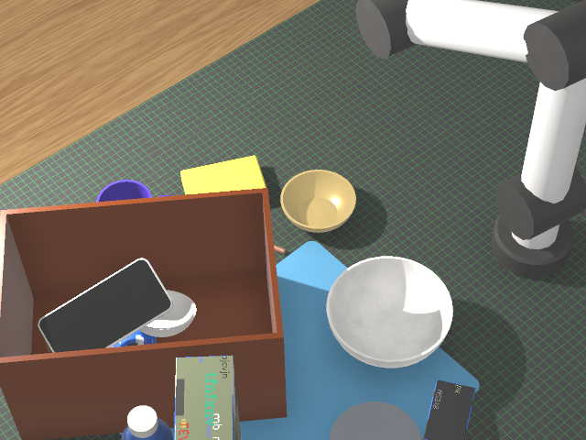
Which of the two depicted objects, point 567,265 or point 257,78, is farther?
point 257,78

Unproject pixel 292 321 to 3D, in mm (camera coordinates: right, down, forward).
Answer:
(-1, 122, 1481)

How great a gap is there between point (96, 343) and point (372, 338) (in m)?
0.326

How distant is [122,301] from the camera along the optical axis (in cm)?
137.3

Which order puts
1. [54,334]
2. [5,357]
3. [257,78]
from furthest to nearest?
1. [257,78]
2. [54,334]
3. [5,357]

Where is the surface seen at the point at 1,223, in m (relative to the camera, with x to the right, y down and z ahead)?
(-0.324, 0.004, 1.364)

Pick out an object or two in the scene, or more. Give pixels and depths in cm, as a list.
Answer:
- bowl (389, 311): 148.3 cm

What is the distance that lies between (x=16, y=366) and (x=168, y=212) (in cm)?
25.2

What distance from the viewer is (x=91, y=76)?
2.606m

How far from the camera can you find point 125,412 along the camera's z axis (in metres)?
1.359

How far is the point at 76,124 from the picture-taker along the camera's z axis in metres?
2.523

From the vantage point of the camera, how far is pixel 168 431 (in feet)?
4.175

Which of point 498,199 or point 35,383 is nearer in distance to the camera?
point 35,383

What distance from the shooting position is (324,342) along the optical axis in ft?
4.797

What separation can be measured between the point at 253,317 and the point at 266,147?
275 millimetres

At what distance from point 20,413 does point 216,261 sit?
0.296m

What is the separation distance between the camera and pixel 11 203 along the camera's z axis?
63.00 inches

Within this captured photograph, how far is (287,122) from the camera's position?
167.9cm
